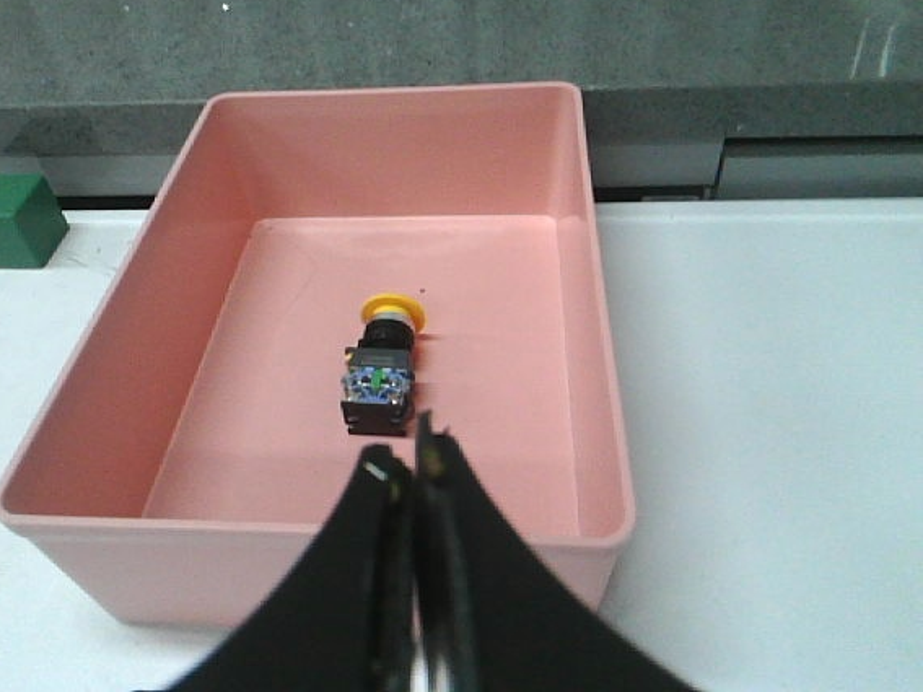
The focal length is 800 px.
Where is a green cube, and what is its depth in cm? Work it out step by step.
Pixel: (8, 220)
Opposite edges: (9, 175), (9, 267)
Size in pixels = 267 − 175 = 92 px
Physical size ≈ 6.6 cm
Distance = focal length × physical size ÷ size in pixels = 800 × 6.6 ÷ 92 = 57.4 cm
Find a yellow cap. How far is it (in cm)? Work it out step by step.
Pixel: (386, 302)
Opposite edges: (364, 304), (423, 315)
Size in pixels = √((423 − 364)² + (315 − 304)²) = 60 px
Physical size ≈ 3.6 cm
Distance = focal length × physical size ÷ size in pixels = 800 × 3.6 ÷ 60 = 48.0 cm
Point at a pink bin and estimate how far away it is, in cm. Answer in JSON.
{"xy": [183, 463], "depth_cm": 43.8}
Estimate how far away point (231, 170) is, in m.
0.55
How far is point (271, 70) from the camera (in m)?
0.57
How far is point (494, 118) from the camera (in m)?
0.52
